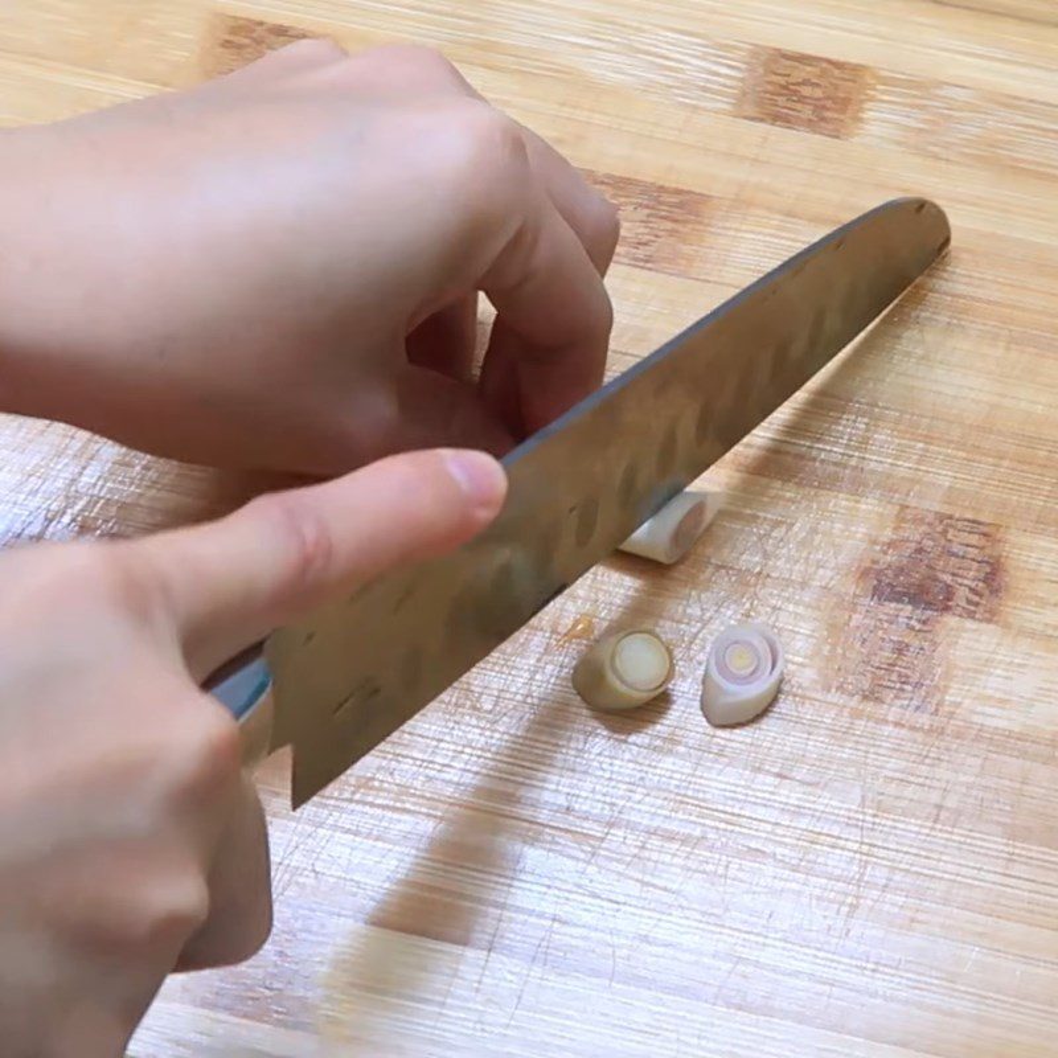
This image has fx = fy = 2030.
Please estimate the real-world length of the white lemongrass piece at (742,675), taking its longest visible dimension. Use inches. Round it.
1 in.
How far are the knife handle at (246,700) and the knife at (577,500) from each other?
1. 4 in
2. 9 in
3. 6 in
1. 4 in
